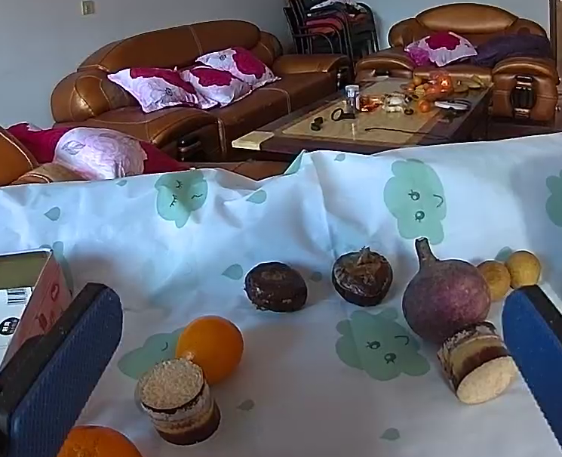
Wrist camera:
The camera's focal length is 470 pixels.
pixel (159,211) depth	0.336 metres
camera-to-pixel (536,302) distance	0.093 metres
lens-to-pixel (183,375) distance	0.215 metres
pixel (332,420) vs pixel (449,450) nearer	Pixel (449,450)
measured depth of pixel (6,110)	2.249 metres
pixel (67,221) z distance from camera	0.341 metres
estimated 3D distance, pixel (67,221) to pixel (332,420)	0.250 metres
